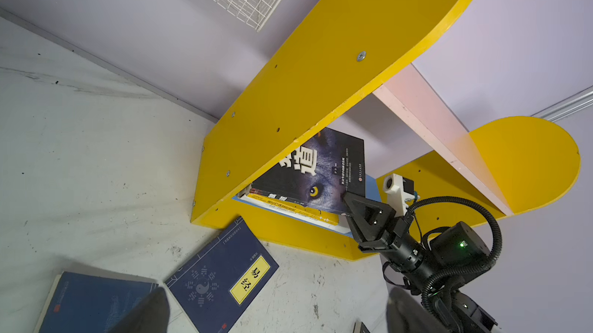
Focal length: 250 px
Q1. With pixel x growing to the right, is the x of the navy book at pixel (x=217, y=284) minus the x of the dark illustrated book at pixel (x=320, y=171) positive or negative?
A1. negative

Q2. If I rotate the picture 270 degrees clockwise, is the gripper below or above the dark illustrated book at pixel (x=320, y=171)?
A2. below

